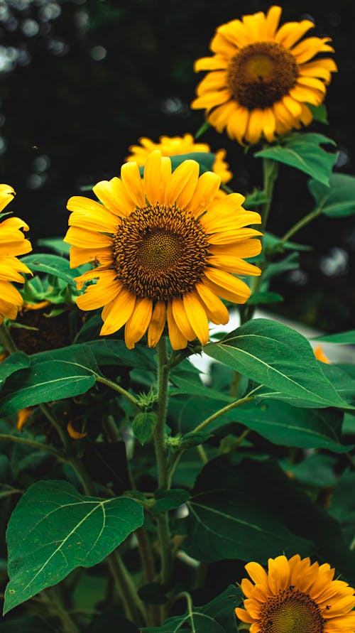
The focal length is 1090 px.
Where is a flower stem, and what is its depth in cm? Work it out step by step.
Location: (162, 462)
Edges: (162, 339), (164, 618)
Size in pixels = sqrt((164 - 162)^2 + (618 - 339)^2) = 279 px
True size: about 24.8 cm
Distance from the camera = focal length * true size / size in pixels = 1090 * 24.8 / 279 = 96.9 cm
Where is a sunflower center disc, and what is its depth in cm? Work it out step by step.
Location: (160, 251)
Edges: (123, 283), (197, 219)
Size in pixels = sqrt((197 - 123)^2 + (283 - 219)^2) = 98 px
True size: about 8.2 cm
Distance from the camera = focal length * true size / size in pixels = 1090 * 8.2 / 98 = 91.2 cm
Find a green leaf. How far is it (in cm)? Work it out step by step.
Location: (277, 363)
Edges: (228, 334), (351, 407)
Size in pixels = sqrt((351 - 228)^2 + (407 - 334)^2) = 143 px
True size: about 11.5 cm
Distance from the camera = focal length * true size / size in pixels = 1090 * 11.5 / 143 = 87.7 cm
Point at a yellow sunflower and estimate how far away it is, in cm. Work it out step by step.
Location: (162, 251)
Edges: (67, 207), (249, 289)
Size in pixels = sqrt((249 - 67)^2 + (289 - 207)^2) = 200 px
True size: about 16.5 cm
Distance from the camera = focal length * true size / size in pixels = 1090 * 16.5 / 200 = 89.9 cm
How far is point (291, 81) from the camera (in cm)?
121.3
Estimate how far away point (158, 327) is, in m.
0.887
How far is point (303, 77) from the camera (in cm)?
121.4
